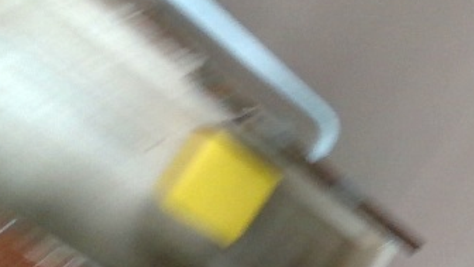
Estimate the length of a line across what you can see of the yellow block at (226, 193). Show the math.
Real size ≈ 6.2 cm
Edges: (176, 157), (256, 215)
Apparent size = √((256 − 176)² + (215 − 157)²) = 99 px
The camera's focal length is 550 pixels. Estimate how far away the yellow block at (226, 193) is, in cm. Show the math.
Depth = focal length × real size ÷ apparent size = 550 × 6.2 ÷ 99 = 34.4 cm
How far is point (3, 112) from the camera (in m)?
0.316
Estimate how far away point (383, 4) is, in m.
0.534
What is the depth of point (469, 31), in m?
0.577
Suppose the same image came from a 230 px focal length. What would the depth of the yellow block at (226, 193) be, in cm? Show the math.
Depth = focal length × real size ÷ apparent size = 230 × 6.2 ÷ 99 = 14.4 cm
